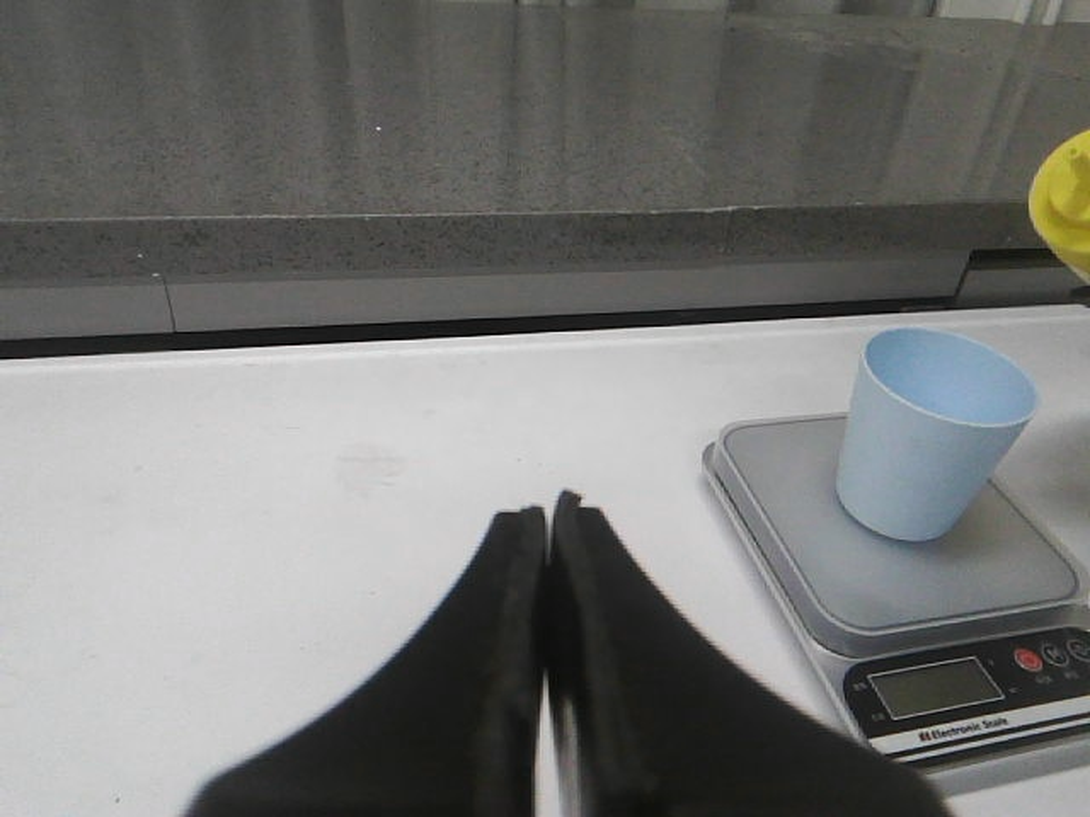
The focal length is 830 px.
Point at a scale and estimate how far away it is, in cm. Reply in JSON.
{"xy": [947, 645], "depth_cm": 37.8}
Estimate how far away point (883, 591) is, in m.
0.38
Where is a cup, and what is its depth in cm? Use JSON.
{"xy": [929, 441], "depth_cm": 36.2}
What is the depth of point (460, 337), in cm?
59.9
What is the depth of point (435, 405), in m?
0.53
